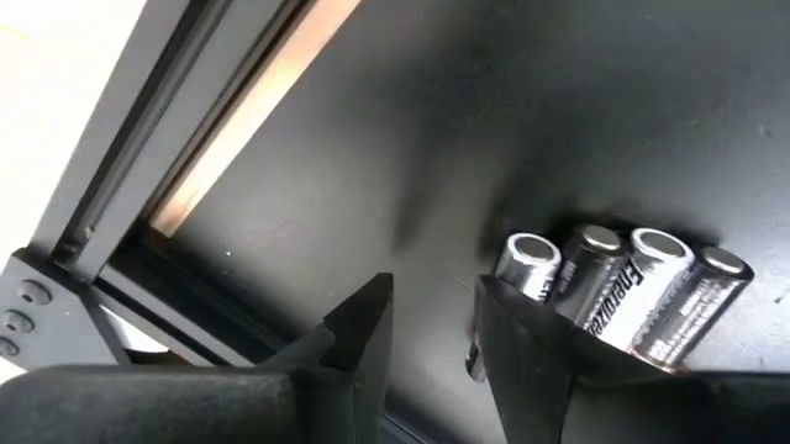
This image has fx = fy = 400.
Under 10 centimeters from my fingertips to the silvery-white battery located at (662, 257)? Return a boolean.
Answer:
true
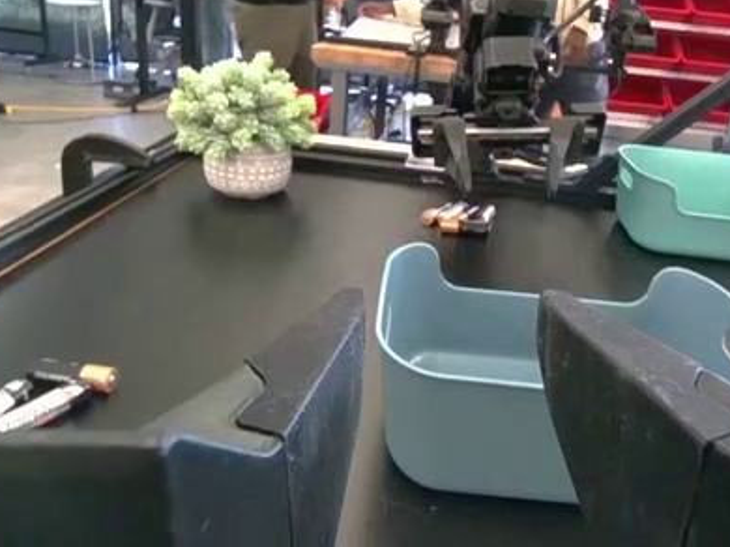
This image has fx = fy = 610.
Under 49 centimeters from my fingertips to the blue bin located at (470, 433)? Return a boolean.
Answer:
true
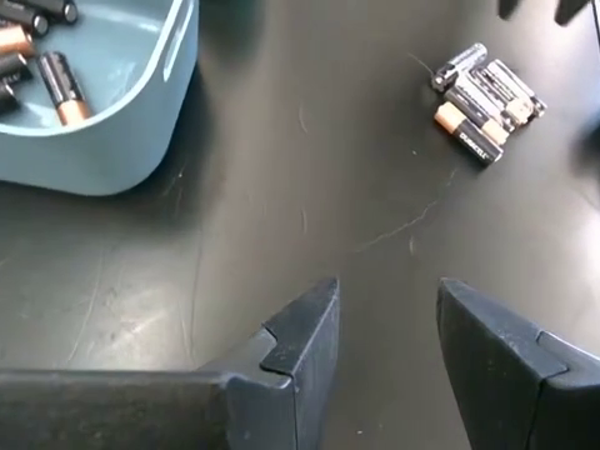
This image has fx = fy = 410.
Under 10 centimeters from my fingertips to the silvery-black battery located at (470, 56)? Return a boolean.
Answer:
false
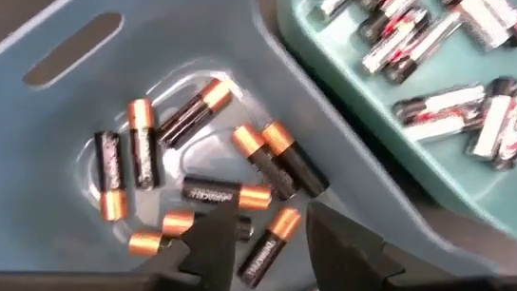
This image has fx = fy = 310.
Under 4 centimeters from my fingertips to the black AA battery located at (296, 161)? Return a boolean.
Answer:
false
